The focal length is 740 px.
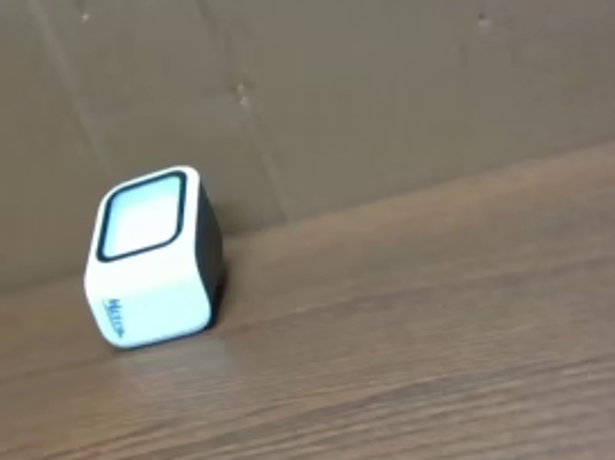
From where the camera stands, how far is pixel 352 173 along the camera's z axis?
25.08 inches

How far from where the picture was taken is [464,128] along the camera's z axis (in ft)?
1.994

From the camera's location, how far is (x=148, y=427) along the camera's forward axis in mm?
442

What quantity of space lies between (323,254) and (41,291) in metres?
0.306

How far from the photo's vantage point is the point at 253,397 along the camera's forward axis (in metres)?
0.436

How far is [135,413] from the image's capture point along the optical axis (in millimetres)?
460

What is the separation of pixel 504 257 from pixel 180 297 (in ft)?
0.722

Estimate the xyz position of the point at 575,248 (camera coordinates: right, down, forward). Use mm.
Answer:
(163, 12, 475)

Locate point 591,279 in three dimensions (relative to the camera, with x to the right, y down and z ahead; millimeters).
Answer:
(160, 29, 440)

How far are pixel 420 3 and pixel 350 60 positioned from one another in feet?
0.216

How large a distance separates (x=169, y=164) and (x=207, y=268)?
152 millimetres

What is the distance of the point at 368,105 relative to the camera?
610 mm

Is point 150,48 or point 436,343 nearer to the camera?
point 436,343

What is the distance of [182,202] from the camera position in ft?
1.802

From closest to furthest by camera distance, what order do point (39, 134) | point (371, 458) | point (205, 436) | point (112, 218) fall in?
point (371, 458)
point (205, 436)
point (112, 218)
point (39, 134)

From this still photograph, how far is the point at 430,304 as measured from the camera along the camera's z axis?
47.0 centimetres

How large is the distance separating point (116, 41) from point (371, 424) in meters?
0.395

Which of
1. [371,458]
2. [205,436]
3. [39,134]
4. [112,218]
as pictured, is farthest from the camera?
[39,134]

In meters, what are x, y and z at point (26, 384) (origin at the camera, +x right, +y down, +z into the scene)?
(-0.217, 0.119, 0.541)

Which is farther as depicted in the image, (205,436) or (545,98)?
(545,98)

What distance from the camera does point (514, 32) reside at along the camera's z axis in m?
0.572

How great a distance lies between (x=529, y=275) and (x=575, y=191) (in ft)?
0.349
